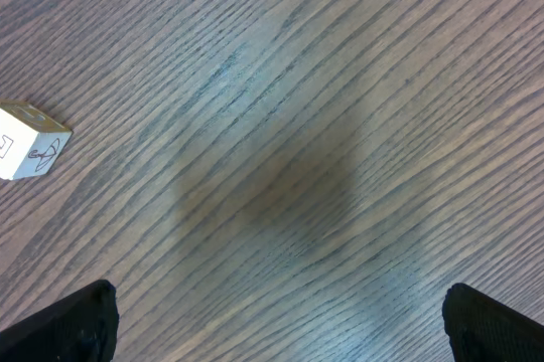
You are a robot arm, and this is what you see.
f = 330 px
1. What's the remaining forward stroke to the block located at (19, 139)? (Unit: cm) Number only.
8.2
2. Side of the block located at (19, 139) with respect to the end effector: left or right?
left
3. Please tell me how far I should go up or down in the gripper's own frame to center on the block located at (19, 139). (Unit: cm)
up: 2.3
